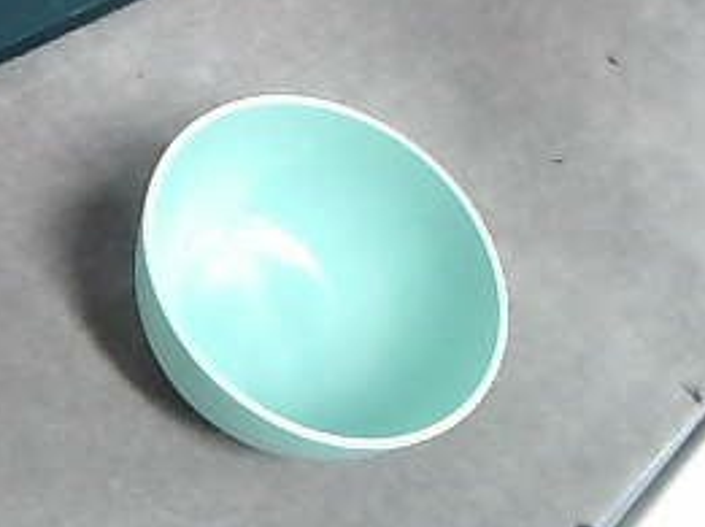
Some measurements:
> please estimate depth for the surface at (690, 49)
23.5in
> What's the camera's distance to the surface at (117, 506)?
14.2in
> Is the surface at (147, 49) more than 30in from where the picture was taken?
No
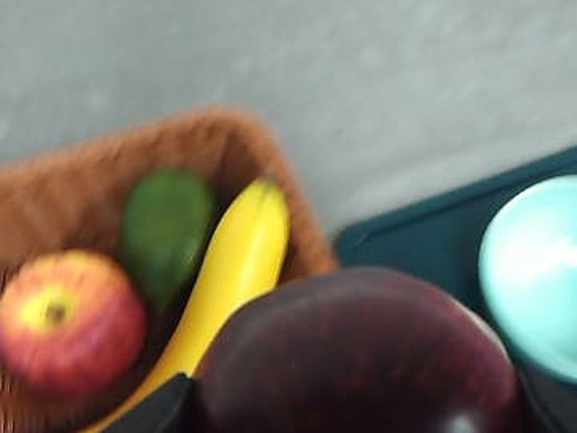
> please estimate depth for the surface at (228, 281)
14.9in
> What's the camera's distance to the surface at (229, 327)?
4.5in
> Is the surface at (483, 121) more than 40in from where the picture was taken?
No
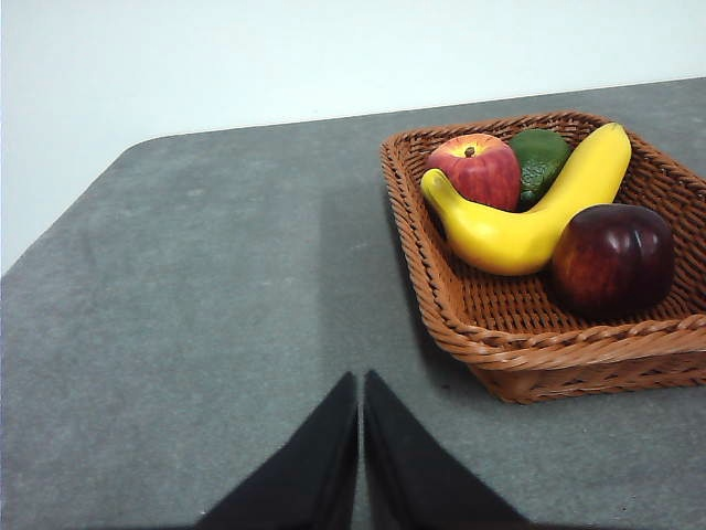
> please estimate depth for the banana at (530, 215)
12.3in
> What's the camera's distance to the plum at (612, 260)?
10.3in
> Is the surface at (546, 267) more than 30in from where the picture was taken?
No
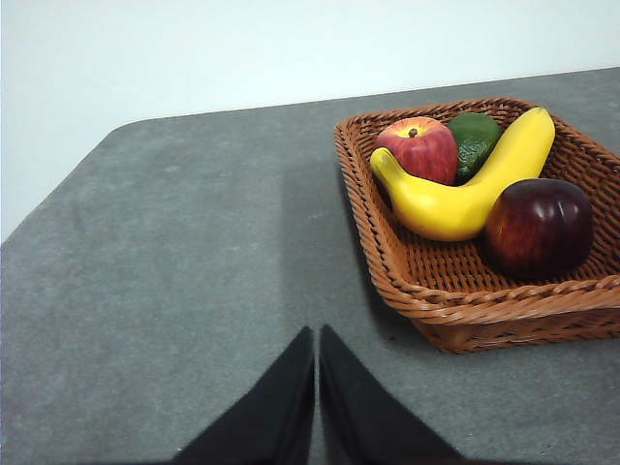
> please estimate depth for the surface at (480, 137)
14.9in
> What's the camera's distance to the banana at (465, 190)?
12.2in
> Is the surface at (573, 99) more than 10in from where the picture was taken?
Yes
